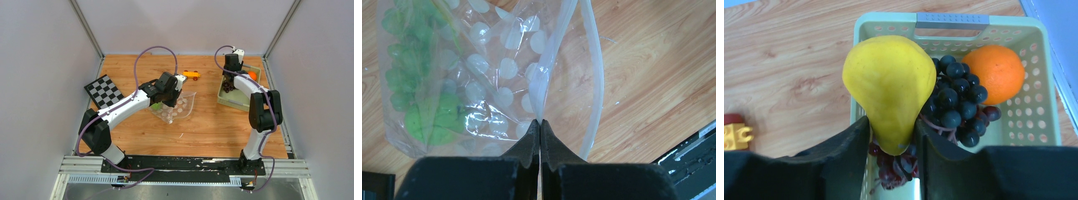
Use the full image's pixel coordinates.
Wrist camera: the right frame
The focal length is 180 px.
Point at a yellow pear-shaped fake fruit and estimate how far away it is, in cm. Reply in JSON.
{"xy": [891, 83], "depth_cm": 11.1}
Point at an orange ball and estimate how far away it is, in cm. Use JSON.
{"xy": [993, 74], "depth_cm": 19.5}
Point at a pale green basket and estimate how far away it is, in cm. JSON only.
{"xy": [951, 20], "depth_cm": 18.8}
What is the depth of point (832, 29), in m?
0.267
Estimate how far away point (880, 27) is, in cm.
19.5
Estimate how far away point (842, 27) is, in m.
0.268
